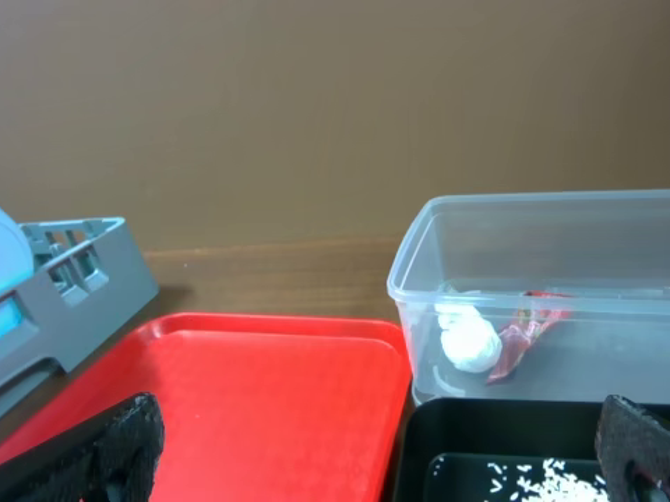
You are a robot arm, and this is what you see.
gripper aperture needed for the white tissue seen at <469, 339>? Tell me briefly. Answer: The white tissue seen at <469, 339> has a width of 3.8 cm.
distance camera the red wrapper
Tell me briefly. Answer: Along the camera's viewing axis, the red wrapper is 27.6 cm out.
